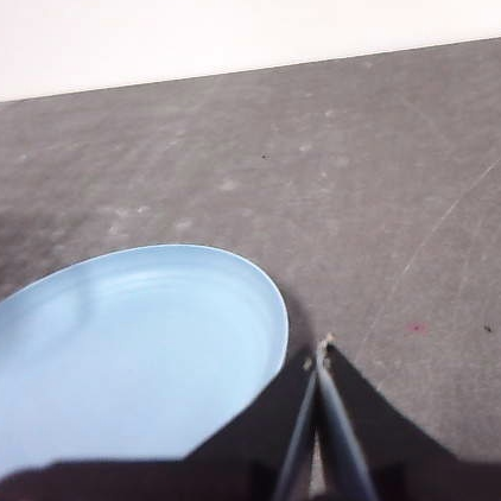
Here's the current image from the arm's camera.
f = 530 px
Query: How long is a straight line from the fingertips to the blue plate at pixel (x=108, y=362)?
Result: 8.5 inches
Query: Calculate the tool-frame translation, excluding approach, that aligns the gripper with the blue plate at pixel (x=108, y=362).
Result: left by 4.7 inches, then down by 3.9 inches
